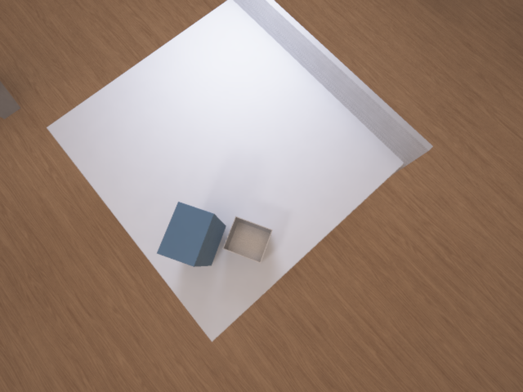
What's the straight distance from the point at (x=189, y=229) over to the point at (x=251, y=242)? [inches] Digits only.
10.8
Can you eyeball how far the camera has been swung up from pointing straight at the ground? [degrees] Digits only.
13
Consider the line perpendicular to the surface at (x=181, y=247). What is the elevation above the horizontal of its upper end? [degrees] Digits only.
90
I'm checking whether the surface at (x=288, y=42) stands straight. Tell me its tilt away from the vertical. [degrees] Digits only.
0
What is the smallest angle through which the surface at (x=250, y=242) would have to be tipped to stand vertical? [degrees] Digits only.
90
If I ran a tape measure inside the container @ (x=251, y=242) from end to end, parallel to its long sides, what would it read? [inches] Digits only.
4.4
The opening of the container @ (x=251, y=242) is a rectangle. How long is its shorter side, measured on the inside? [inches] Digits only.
3.8
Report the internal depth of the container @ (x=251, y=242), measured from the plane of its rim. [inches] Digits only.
3.7
